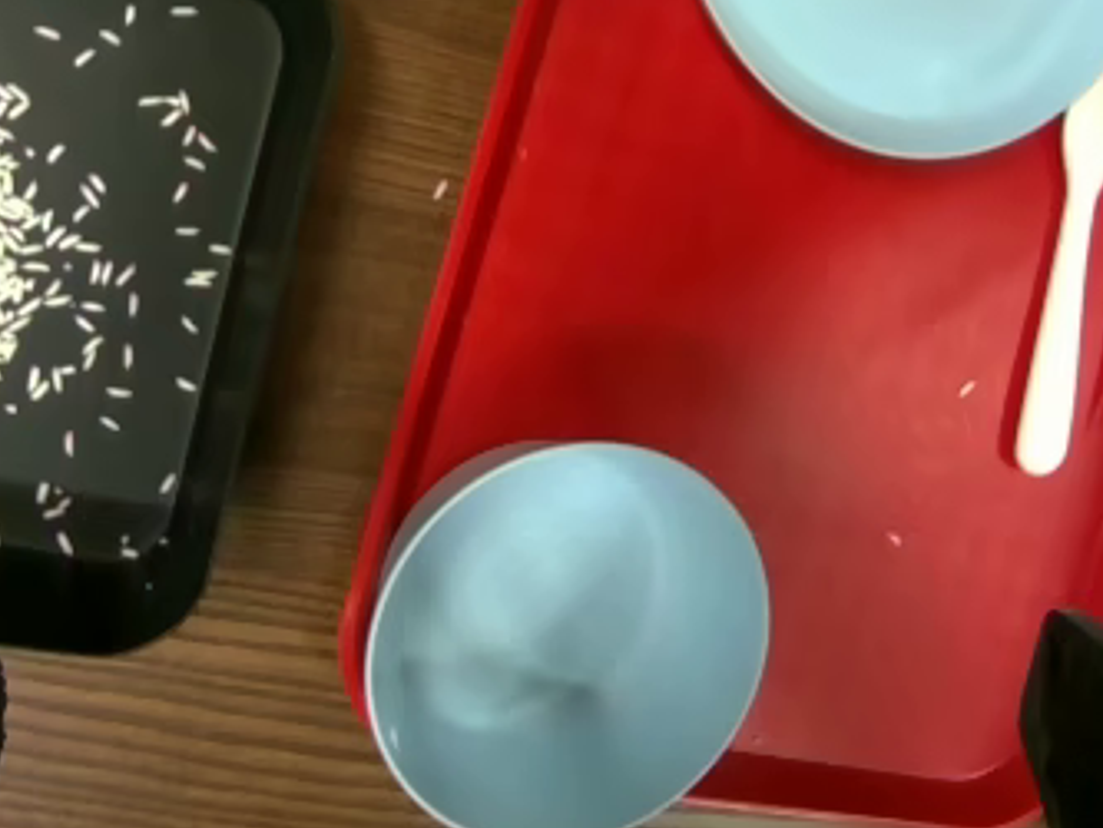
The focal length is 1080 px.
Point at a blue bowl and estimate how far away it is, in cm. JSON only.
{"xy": [568, 644], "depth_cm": 34.8}
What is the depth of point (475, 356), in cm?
32.8
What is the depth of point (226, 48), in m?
0.296
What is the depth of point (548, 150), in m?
0.327
